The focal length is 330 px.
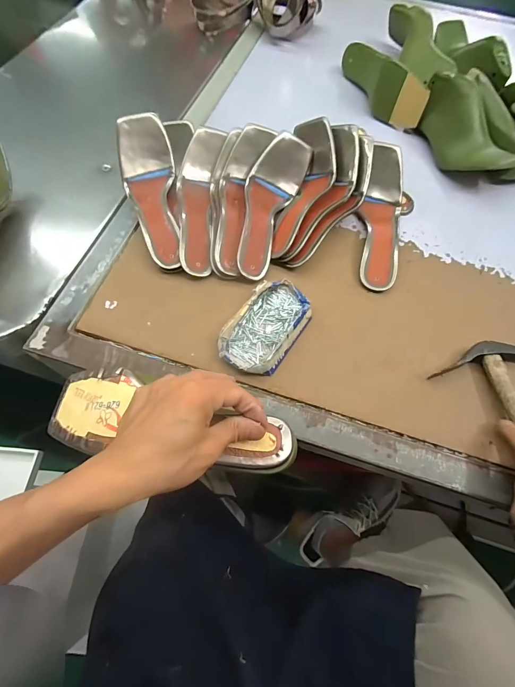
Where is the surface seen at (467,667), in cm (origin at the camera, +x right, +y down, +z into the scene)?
(16.7, 25.7, 25.9)

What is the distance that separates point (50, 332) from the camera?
16.38 inches

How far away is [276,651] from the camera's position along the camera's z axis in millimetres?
343

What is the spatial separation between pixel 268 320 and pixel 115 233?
0.268m

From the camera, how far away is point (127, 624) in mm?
416

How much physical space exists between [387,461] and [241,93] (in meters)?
0.845

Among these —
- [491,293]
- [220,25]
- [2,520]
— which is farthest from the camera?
[220,25]

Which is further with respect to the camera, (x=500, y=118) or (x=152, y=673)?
(x=500, y=118)

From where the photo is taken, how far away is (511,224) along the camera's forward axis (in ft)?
1.740

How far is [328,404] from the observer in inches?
15.00

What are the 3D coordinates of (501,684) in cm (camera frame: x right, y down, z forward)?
(18.5, 25.9, 24.8)

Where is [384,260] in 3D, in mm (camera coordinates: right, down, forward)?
(180, -117, 461)

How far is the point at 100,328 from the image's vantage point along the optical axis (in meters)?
0.416

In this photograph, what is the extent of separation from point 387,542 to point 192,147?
636 millimetres

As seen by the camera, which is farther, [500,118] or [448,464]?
[500,118]

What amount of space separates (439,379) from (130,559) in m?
0.496

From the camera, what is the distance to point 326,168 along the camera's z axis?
508 millimetres

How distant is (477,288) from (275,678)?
53.3cm

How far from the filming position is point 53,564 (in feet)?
2.149

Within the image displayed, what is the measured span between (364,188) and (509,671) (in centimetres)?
54.0

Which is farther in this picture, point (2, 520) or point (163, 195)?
point (163, 195)

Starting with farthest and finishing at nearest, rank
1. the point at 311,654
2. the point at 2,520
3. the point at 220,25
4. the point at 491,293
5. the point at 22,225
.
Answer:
the point at 220,25
the point at 22,225
the point at 491,293
the point at 311,654
the point at 2,520

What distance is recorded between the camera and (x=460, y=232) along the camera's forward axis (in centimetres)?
51.9
